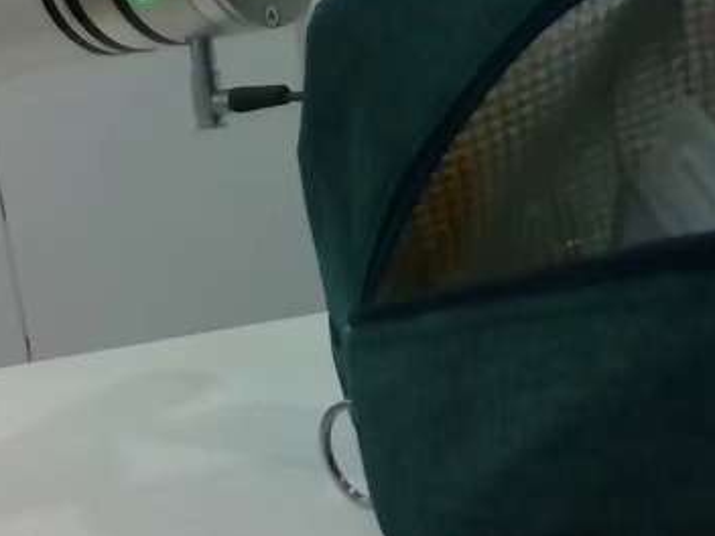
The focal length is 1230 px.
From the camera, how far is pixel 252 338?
0.770 meters

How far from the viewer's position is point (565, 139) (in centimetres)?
31.3

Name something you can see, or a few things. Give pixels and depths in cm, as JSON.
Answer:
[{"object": "lunch box", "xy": [687, 189], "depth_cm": 31.5}]

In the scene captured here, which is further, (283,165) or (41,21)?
(283,165)

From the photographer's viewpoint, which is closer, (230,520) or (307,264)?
(230,520)

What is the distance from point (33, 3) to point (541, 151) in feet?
0.739

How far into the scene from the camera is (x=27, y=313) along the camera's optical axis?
1.375 meters

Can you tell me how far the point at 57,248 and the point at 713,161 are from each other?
1.130 meters

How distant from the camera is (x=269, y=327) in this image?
0.787m

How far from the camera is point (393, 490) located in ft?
0.946

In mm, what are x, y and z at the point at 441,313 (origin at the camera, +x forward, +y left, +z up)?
(269, -18, -10)

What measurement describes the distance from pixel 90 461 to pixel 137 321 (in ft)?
2.742

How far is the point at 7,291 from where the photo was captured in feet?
4.476

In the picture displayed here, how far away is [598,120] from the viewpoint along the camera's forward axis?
315 millimetres

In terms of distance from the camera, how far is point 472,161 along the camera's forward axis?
0.301 m

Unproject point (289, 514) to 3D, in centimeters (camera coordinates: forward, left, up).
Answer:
(51.2, 2.8, -10.3)

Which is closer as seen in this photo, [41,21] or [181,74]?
[41,21]
